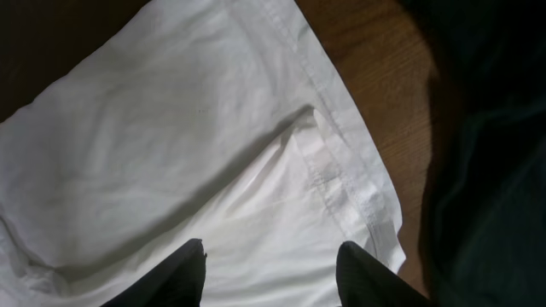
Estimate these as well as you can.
Compared with the fingertips, the white cloth at pixel (171, 146) sits off to the side by 8.8 cm to the left.
The fingertips would come level with the white cloth at pixel (171, 146) after a forward move of 15.0 cm.
